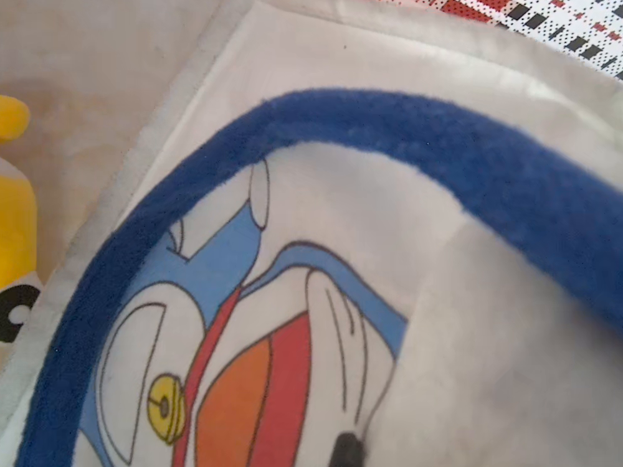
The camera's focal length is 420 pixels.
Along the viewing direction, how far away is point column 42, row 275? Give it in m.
About 0.301m
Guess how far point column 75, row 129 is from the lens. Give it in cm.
About 33.4cm
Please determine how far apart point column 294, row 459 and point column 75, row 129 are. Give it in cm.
About 30.4cm
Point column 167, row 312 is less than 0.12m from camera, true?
No
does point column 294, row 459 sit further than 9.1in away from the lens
No
